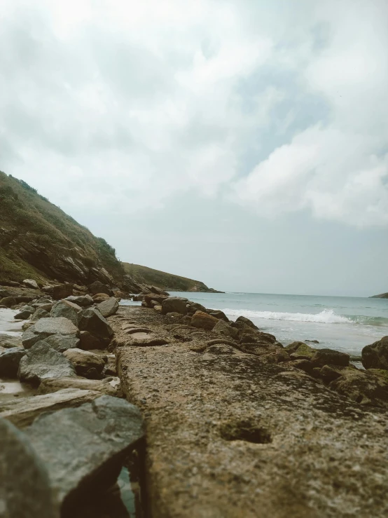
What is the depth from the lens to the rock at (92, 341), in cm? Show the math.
Edges: (78, 344), (102, 344)
True size across the line of sight ≈ 35.5 cm
Size in the image = 102 - 78 = 24 px
Focal length ≈ 270 px
Depth = focal length × true size / size in the image = 270 × 35.5 / 24 = 399.4 cm
